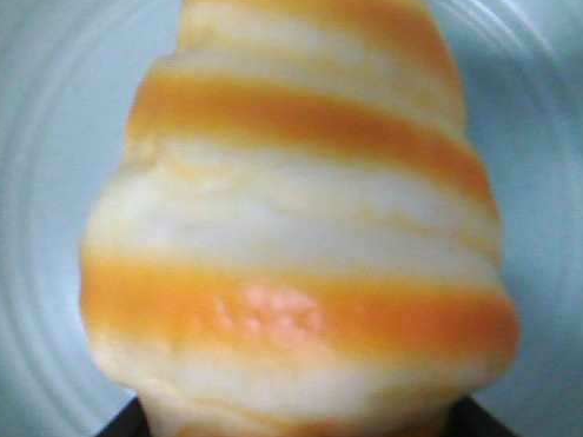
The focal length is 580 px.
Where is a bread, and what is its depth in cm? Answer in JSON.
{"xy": [295, 296], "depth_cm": 7.9}
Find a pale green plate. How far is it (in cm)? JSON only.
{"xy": [35, 74], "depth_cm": 15.8}
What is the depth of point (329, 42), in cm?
8.8
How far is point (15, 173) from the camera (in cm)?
16.1
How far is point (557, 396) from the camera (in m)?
0.15
